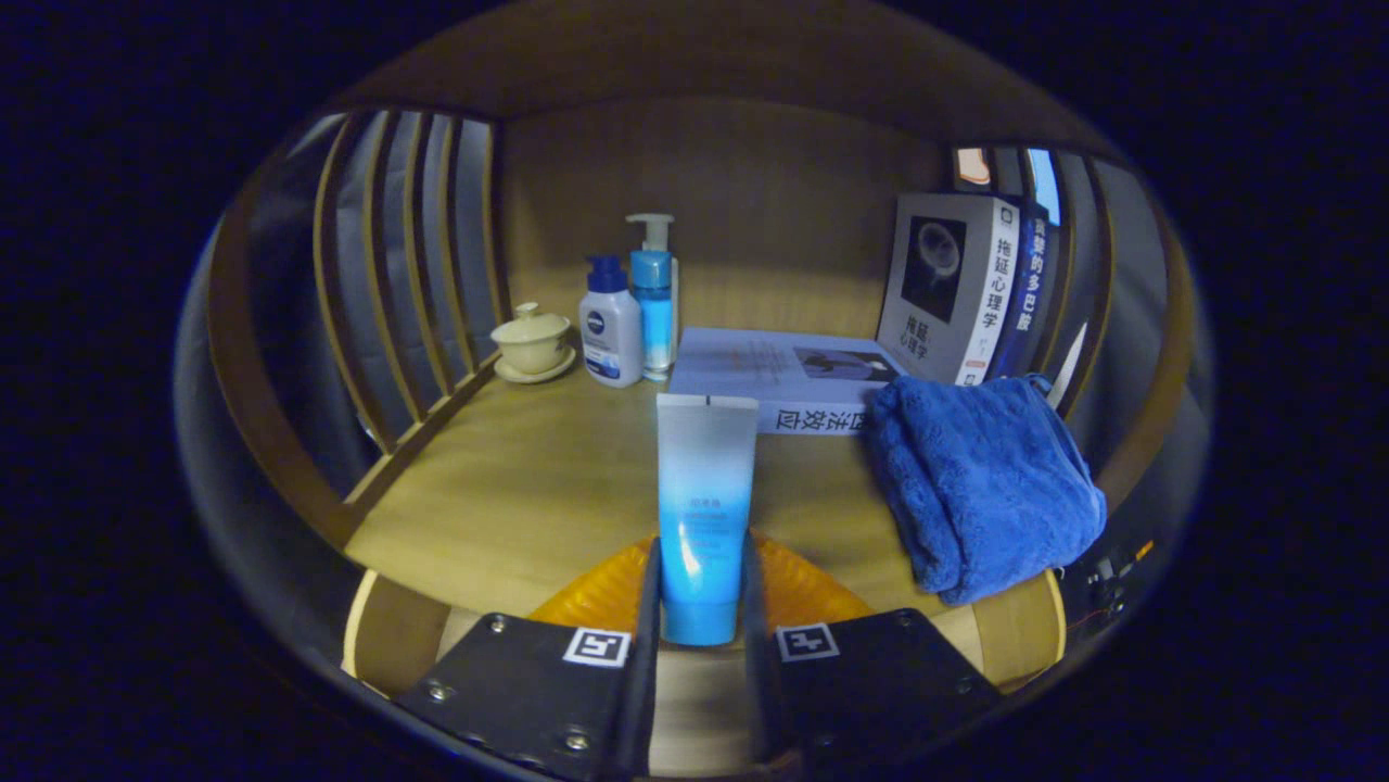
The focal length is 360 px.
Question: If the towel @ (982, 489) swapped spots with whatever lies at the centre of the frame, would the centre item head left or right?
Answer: right

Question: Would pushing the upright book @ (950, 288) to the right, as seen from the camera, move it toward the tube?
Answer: no

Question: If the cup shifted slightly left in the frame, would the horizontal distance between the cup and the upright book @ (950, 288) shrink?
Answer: no

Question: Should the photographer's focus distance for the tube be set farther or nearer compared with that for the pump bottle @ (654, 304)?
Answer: nearer

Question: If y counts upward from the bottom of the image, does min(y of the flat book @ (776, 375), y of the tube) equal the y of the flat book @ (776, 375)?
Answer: no

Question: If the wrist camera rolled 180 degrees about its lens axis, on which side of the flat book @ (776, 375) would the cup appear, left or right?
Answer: right

